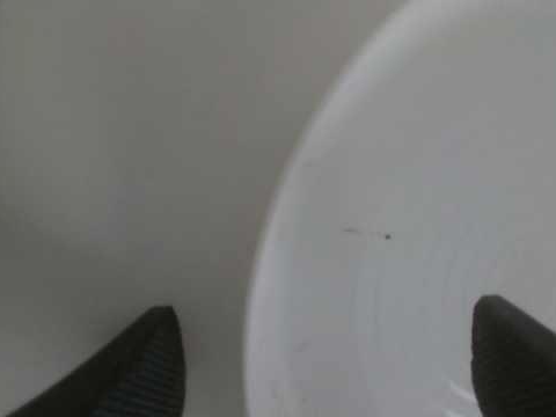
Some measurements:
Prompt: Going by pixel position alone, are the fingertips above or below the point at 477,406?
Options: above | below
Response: above

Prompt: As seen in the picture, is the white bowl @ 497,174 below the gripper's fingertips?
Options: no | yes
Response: no

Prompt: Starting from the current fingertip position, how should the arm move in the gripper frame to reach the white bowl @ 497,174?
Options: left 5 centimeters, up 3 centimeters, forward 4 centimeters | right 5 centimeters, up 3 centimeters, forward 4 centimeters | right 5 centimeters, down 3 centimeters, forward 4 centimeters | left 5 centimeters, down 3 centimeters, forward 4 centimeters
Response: right 5 centimeters, up 3 centimeters, forward 4 centimeters

